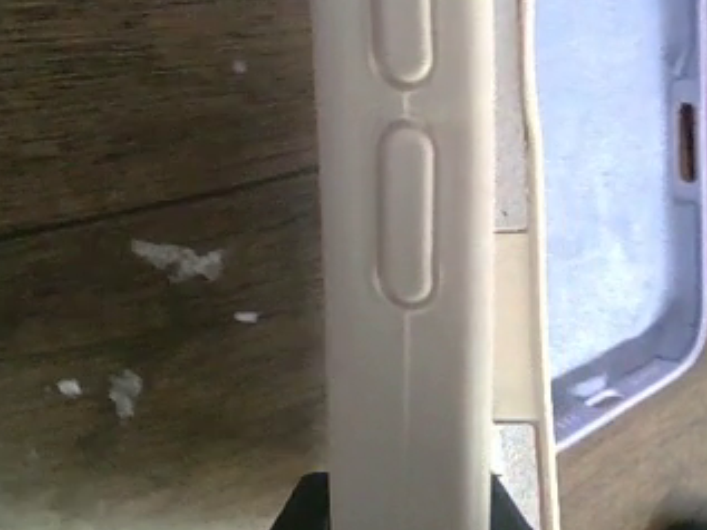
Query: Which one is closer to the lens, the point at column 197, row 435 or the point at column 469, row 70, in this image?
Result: The point at column 469, row 70
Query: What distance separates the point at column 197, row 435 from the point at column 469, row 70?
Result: Approximately 3.6 in
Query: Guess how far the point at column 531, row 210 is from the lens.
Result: Approximately 5.0 in
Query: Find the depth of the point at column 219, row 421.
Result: Approximately 5.2 in
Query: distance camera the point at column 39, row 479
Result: Approximately 4.5 in
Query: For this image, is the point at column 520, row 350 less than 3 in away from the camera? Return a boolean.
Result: False
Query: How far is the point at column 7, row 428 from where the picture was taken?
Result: Approximately 4.4 in
